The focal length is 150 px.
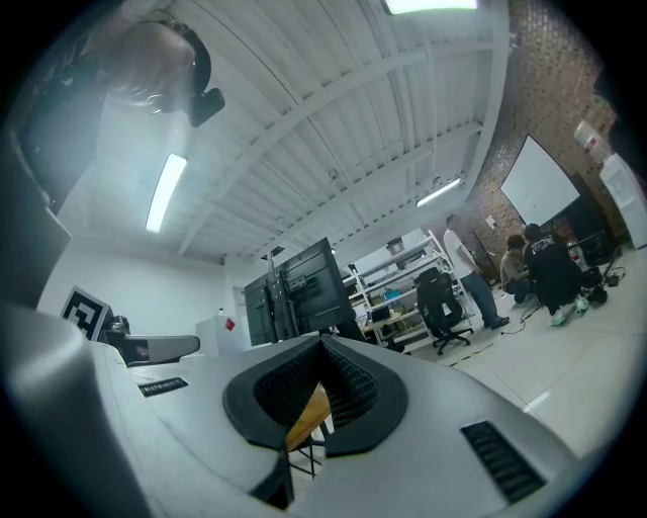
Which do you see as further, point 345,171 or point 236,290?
point 236,290

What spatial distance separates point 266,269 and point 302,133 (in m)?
3.094

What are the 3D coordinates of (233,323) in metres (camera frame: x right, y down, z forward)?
(-1.403, 0.999, 2.067)

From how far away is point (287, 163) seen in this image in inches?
72.93

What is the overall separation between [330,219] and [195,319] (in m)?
3.225

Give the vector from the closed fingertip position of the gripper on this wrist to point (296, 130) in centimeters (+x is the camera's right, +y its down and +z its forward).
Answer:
(-30.9, -158.6, 137.4)

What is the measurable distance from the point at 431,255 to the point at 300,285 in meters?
3.672

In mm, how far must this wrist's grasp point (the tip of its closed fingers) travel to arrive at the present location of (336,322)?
1045

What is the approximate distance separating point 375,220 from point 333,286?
3.306 meters

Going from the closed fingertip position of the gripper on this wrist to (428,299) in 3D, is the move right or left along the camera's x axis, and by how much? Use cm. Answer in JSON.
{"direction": "right", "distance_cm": 156.0}

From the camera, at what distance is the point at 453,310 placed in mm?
1709

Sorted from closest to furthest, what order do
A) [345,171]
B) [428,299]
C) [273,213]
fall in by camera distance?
1. [428,299]
2. [345,171]
3. [273,213]

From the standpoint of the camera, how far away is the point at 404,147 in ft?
6.782

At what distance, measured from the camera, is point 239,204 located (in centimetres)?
216.3

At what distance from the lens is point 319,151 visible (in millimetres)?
1829

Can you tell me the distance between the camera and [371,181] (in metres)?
2.429

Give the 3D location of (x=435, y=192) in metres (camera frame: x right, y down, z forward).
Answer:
(2.404, -1.425, 2.697)

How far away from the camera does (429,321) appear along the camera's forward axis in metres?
2.024

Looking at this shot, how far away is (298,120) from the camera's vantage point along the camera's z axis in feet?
4.074

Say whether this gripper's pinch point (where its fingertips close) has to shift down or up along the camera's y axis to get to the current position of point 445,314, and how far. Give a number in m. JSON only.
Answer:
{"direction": "down", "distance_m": 0.728}

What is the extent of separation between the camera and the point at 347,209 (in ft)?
10.412

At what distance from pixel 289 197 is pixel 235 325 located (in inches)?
88.30

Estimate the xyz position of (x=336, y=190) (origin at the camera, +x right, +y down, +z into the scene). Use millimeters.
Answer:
(229, -1223, 2588)

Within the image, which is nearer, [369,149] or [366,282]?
[369,149]

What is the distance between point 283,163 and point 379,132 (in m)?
1.453

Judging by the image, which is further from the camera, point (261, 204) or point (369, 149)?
point (261, 204)

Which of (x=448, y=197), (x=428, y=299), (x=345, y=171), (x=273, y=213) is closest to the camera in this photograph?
(x=428, y=299)
